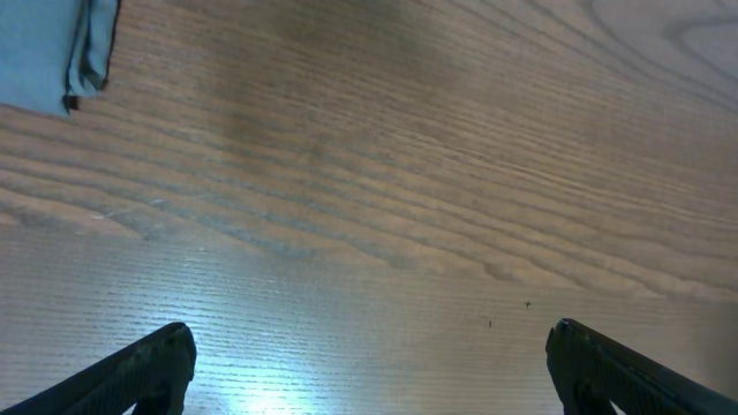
How far ahead along the tool axis is the grey garment at (54, 30) from the TCP? Tell me briefly.
Roughly 0.145 m ahead of the tips.
In this wrist-cam shot, is the grey garment at (54, 30) right of the fingers? Reply YES or NO.
NO
Check the wrist cam and decide if the hand goes up or down to aim at the grey garment at (54, 30). Answer in a sentence.
Head up to aim at the grey garment at (54, 30).
